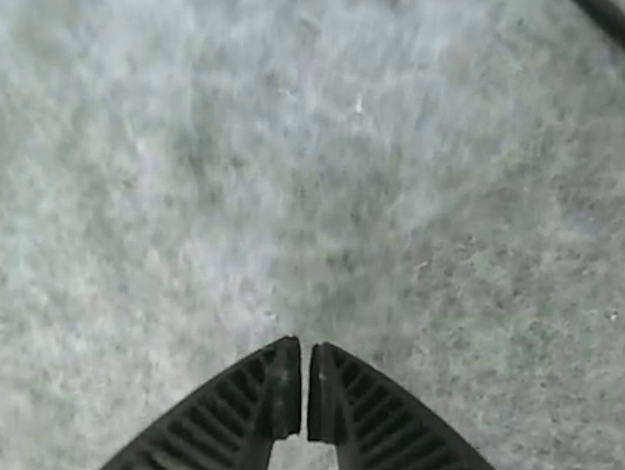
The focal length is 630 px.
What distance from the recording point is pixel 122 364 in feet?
0.442

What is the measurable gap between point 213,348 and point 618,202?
8.7 cm

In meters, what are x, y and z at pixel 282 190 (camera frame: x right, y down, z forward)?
(-0.006, -0.009, 0.126)

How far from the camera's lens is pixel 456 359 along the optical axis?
5.20 inches

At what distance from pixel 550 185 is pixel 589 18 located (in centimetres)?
3.1

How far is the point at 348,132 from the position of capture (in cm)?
12.3

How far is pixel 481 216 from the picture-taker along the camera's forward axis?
125mm

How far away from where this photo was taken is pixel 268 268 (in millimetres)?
130

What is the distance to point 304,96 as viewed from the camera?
122 millimetres

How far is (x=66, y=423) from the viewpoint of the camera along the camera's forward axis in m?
0.137

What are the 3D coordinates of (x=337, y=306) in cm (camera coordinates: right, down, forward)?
(0.5, 1.5, 13.1)

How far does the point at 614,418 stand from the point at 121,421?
10.5cm

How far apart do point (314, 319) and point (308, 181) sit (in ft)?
0.094

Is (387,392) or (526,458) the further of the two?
(526,458)

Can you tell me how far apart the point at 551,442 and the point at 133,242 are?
98mm

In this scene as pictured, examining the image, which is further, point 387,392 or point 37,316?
point 37,316

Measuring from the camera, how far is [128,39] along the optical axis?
120 millimetres

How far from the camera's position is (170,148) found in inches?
4.91

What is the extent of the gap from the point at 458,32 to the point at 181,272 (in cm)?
7.1

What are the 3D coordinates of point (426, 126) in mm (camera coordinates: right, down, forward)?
(22, -21, 122)

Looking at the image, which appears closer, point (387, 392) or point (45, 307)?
point (387, 392)
